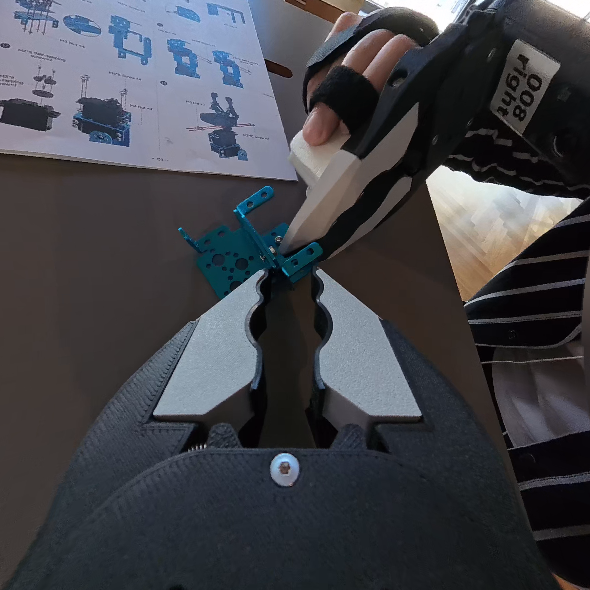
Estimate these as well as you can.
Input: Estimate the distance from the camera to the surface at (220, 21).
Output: Roughly 27.1 cm
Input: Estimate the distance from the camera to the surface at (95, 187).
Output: Roughly 15.6 cm
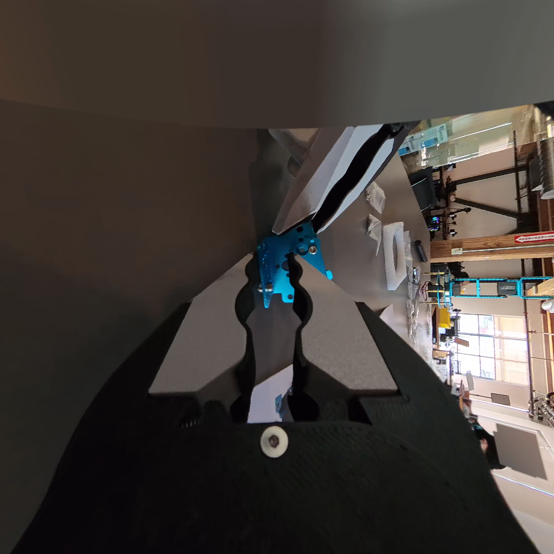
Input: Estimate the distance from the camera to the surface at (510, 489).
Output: Roughly 451.2 cm
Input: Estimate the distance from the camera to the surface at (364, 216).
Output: Roughly 34.3 cm
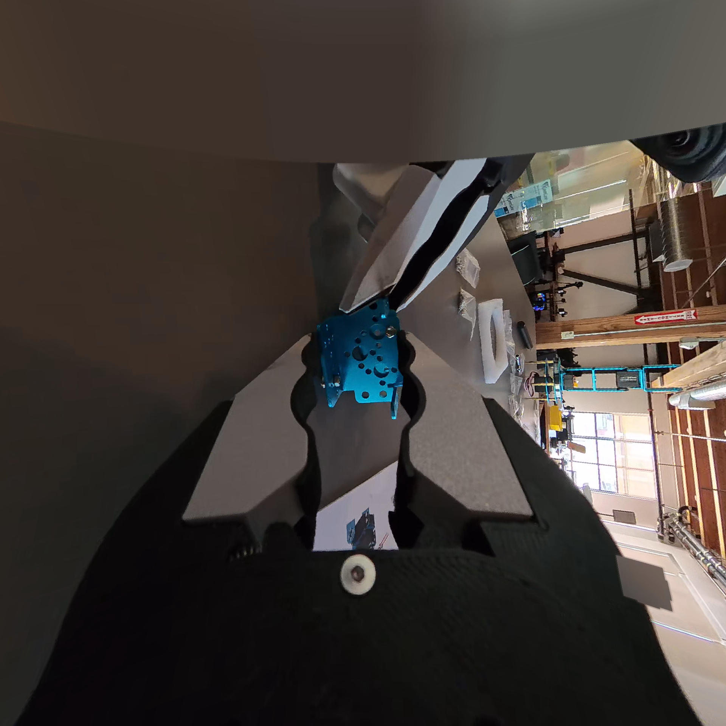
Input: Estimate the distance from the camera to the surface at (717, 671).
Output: Roughly 385.8 cm
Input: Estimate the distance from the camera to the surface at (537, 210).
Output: Roughly 367.0 cm
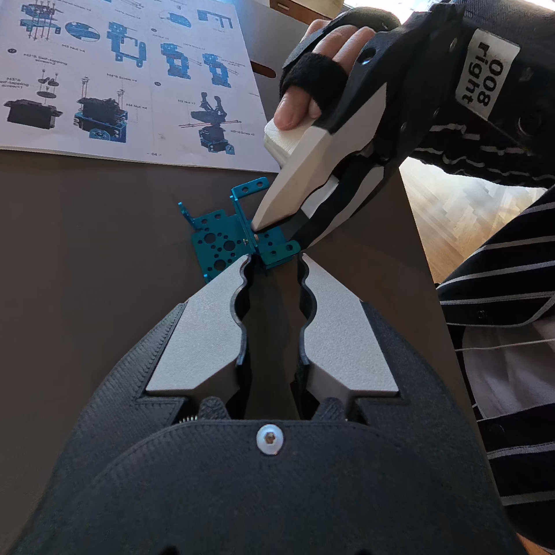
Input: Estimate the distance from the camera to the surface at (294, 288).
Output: Roughly 17.3 cm
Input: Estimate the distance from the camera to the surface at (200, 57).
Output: Roughly 24.4 cm
